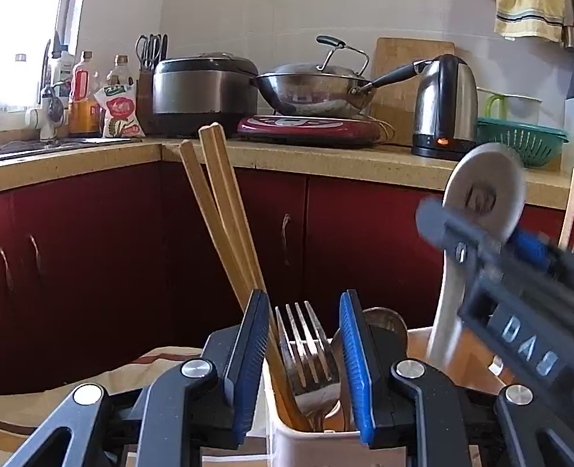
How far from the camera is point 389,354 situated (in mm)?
87

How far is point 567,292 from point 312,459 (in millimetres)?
108

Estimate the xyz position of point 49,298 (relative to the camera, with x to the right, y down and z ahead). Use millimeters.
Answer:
(-418, 120, 524)

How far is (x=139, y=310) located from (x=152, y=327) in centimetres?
7.4

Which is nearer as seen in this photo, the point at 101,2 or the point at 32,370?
the point at 32,370

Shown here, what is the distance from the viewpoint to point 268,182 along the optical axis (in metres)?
0.68

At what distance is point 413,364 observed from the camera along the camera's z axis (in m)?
0.08

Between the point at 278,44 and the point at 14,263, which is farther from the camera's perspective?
the point at 278,44

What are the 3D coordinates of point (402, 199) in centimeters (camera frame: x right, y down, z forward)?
(19.2, -5.5, 57.5)

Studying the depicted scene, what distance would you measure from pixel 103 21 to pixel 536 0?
57.96 inches

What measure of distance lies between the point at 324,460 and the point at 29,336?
59.2 centimetres

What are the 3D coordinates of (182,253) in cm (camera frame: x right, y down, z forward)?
(-24.2, 4.7, 80.8)

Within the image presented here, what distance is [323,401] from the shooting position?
0.472 ft

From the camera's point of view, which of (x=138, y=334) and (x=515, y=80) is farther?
(x=515, y=80)

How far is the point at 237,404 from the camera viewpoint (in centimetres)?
7.2

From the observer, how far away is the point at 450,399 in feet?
0.21

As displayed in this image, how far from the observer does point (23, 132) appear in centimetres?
85.0

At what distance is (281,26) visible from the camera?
44.46 inches

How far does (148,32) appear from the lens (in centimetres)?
128.0

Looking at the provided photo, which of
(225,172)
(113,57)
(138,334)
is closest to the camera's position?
(225,172)

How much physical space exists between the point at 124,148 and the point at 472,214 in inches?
26.00

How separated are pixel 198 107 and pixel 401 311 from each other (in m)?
0.67

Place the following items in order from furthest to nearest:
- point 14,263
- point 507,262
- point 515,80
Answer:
point 515,80 → point 14,263 → point 507,262
